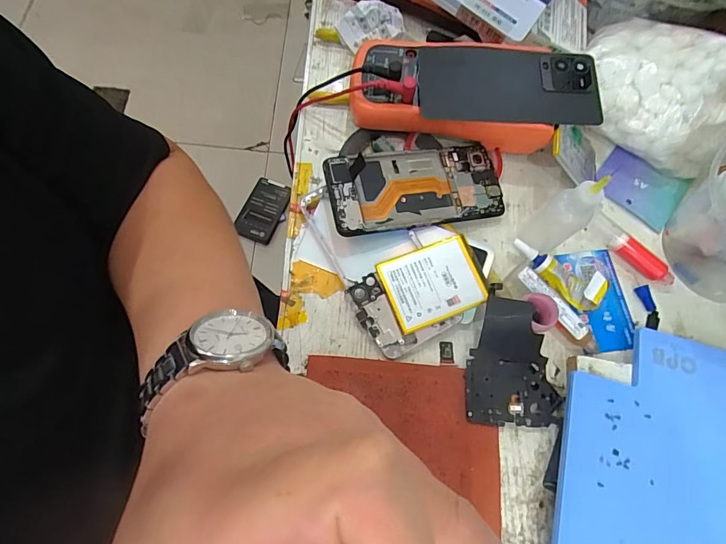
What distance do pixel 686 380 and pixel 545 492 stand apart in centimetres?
14.0

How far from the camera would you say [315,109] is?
1.361 feet

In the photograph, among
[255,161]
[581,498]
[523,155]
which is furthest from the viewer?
[255,161]

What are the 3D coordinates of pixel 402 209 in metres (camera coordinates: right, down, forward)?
(0.034, -0.053, 0.364)

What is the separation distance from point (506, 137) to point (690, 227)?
17.5 centimetres

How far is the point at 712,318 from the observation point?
0.380 metres

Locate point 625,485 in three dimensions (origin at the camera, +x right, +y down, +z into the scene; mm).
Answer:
(184, 150, 299)

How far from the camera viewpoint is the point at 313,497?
0.322 ft

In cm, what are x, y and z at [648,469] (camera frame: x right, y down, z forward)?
(20.3, 14.0, 30.4)

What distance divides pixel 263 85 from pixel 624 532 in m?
1.508

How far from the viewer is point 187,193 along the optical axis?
31.1 cm

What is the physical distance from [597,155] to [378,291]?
27.0 cm

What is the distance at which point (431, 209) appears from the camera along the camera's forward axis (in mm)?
369

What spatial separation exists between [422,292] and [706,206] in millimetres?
240

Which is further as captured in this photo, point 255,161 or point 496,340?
point 255,161

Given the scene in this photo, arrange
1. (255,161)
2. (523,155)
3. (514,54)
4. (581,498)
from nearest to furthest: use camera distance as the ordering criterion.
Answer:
(581,498)
(514,54)
(523,155)
(255,161)

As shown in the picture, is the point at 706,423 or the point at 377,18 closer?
the point at 706,423

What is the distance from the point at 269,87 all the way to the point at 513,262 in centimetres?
131.7

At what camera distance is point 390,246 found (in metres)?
0.360

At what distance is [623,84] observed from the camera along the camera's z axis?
1.257 ft

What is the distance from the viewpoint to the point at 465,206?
0.374 metres

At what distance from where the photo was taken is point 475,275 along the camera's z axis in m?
0.349

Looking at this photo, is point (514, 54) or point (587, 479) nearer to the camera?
point (587, 479)
